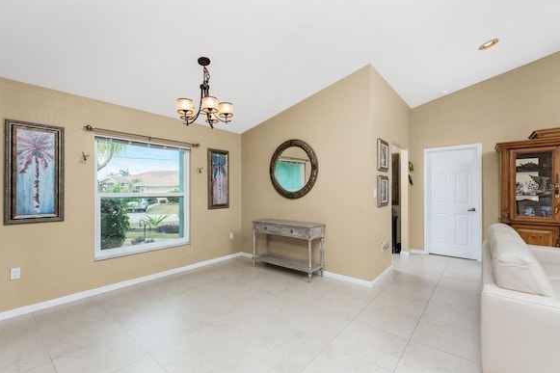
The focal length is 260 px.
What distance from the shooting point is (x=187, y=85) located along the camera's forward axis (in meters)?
3.14

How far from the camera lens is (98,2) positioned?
1934mm

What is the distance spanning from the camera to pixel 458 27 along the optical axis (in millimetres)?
2783

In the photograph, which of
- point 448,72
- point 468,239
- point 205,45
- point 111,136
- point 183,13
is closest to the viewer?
point 183,13

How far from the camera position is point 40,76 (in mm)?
2587

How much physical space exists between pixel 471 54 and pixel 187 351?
15.0 feet

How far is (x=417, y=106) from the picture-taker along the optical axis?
504cm

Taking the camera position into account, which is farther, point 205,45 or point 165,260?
point 165,260

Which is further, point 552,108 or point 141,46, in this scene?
point 552,108

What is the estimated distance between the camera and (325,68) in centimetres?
332

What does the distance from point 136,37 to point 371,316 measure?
3.43m

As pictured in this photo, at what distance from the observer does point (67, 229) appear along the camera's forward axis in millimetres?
2901

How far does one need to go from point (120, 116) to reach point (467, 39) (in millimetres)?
4263

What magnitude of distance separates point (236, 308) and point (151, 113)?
2.81 metres

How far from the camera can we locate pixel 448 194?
482 centimetres

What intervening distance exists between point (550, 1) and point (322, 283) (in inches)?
151

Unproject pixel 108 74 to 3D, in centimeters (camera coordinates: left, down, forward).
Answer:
(183, -119, 275)

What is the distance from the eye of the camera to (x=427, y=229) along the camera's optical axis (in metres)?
5.01

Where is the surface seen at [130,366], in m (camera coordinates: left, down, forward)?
(1.07, 1.28, 1.84)

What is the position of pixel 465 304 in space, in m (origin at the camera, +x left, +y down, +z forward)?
(-2.00, 1.28, 2.88)

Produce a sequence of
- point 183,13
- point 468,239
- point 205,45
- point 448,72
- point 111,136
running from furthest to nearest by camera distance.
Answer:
point 468,239
point 448,72
point 111,136
point 205,45
point 183,13

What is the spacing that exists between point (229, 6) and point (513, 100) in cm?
448

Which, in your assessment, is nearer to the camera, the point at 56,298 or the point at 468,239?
the point at 56,298
